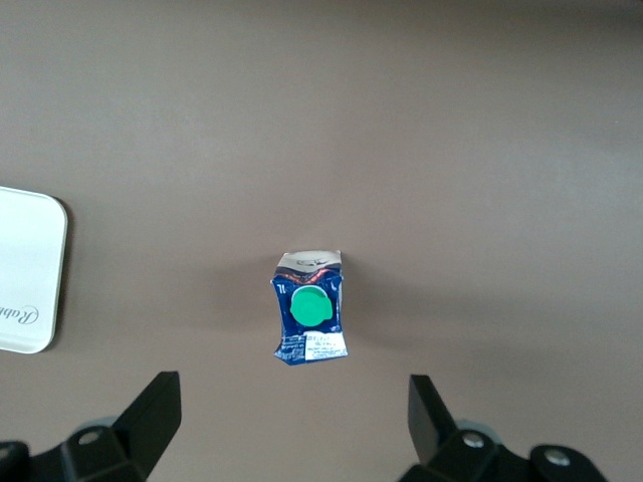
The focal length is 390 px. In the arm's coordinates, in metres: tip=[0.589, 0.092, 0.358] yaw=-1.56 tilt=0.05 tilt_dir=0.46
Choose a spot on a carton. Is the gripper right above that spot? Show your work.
Carton: at (310, 309)
Spot straight below the gripper: (313, 299)
Gap right in the image ≈ -0.002 m
Gap up in the image ≈ -0.009 m
Image right, in the arm's axes = (cos(yaw), sin(yaw)) = (cos(-1.56), sin(-1.56)) = (0.011, -1.000)
Image up, in the arm's axes = (-sin(yaw), cos(yaw)) = (1.000, 0.011)
Move = gap right × image right + gap up × image up = -0.002 × (0.011, -1.000) + (-0.009) × (1.000, 0.011) = (-0.009, 0.002) m
New position = tip + move = (0.589, 0.092) + (-0.009, 0.002) = (0.580, 0.094) m
Length of the move = √((-0.009)² + 0.002²) = 0.009 m
Lined up (within 0.02 m)? 0.009 < 0.02, so yes
